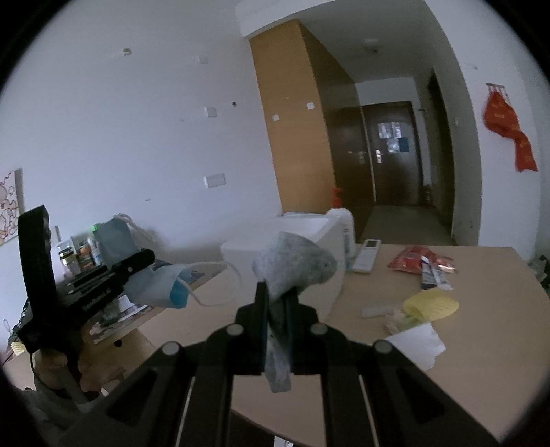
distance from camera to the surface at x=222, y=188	1.44 m.
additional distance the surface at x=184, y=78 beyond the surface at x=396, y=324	0.78 m.
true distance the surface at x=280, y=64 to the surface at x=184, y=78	0.94 m.
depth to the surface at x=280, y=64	1.48 m.
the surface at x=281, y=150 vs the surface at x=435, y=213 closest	The surface at x=281, y=150.
